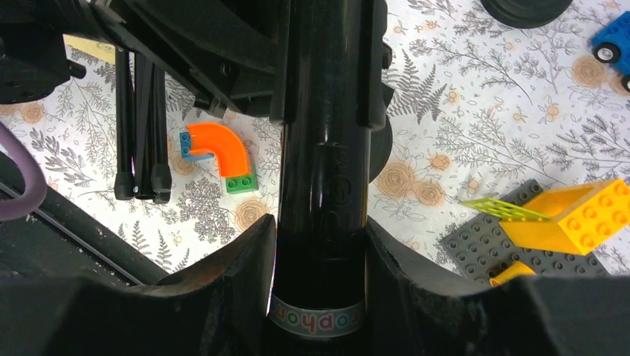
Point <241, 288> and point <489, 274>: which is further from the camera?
Point <489, 274>
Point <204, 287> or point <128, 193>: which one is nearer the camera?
Point <204, 287>
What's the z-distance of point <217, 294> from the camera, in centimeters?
Approximately 6.9 cm
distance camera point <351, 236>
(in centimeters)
Approximately 10.8 cm
